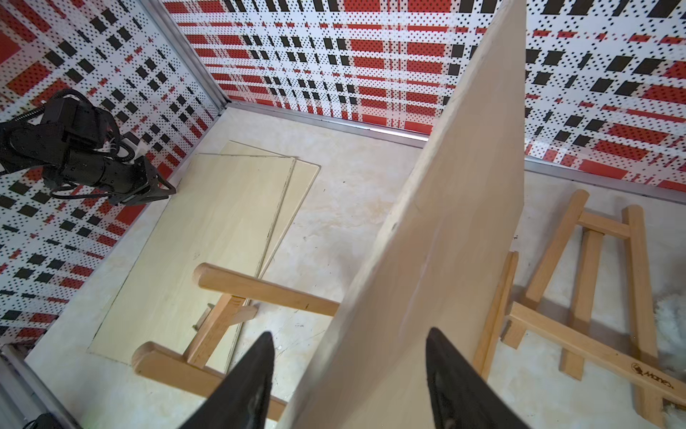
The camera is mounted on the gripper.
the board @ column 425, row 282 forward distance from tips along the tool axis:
6 centimeters
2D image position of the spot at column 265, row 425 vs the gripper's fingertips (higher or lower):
lower
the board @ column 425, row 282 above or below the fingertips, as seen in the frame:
above
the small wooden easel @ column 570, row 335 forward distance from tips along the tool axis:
15 centimeters
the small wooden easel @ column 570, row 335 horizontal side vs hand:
right
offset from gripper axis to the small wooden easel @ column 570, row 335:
right: 29 centimeters / down: 18 centimeters
